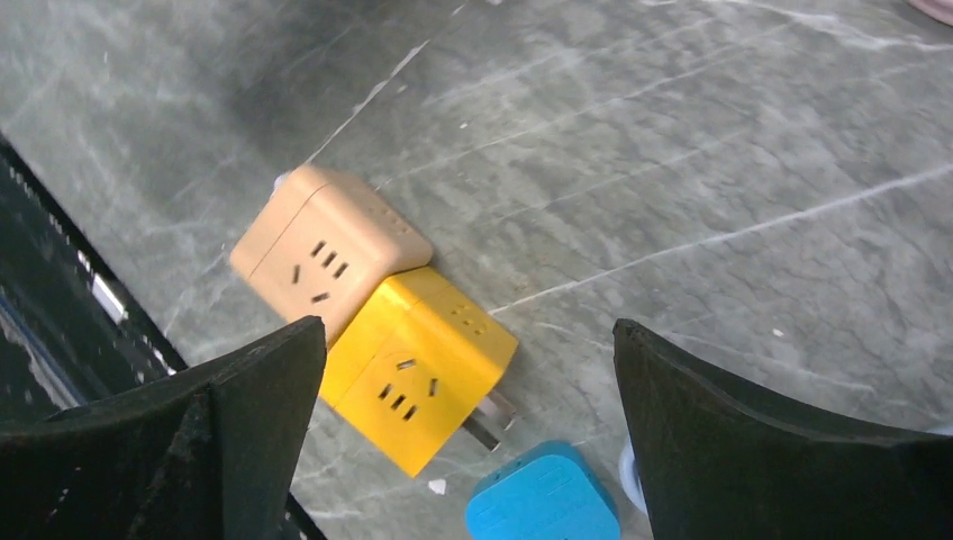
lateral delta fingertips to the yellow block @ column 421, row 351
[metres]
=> left: 0.02 meters
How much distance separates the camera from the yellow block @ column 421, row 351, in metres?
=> 0.19 meters
